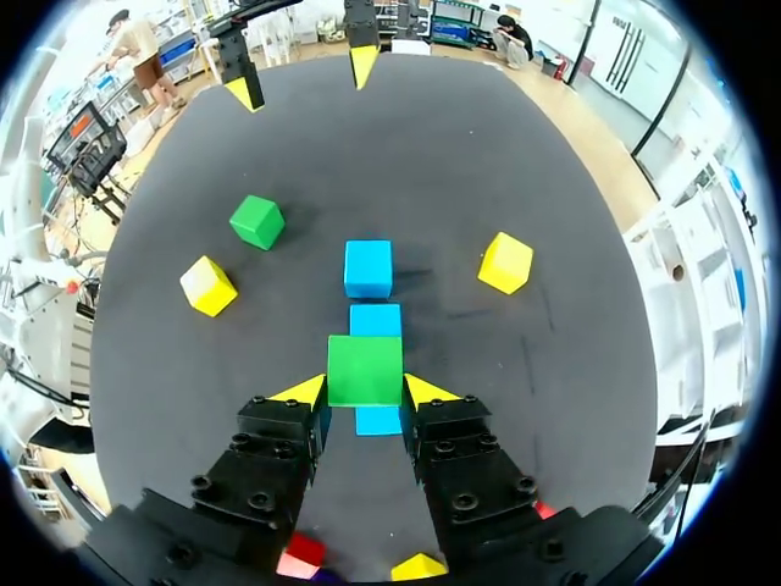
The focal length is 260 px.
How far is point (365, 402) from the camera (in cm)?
9.8
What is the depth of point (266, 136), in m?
0.262
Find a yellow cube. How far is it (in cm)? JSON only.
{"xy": [210, 292], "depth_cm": 16.0}
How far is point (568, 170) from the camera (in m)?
0.245
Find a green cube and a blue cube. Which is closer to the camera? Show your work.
Green cube: at (364, 363), depth ≈ 10.4 cm
Blue cube: at (367, 256), depth ≈ 16.5 cm
Comparison: 10.4 < 16.5
Closer to the camera: green cube
